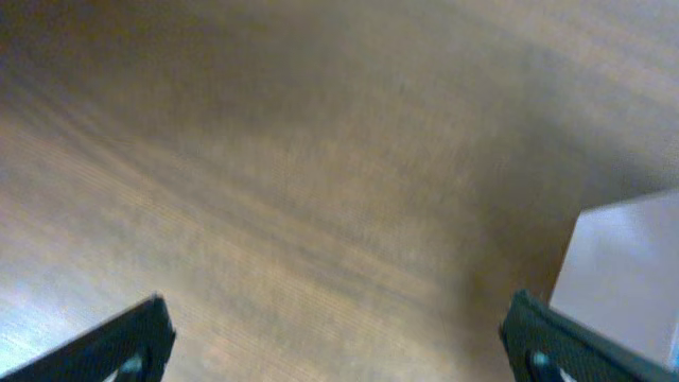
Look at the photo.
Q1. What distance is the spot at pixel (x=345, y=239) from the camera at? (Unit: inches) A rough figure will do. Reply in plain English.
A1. The z-distance from the camera to the spot at pixel (x=345, y=239) is 10 in.

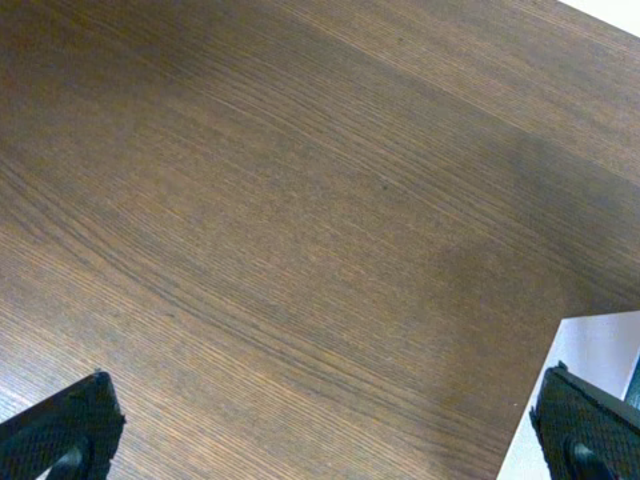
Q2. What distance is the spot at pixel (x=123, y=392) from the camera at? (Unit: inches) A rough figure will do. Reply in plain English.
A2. The z-distance from the camera to the spot at pixel (x=123, y=392) is 12 in.

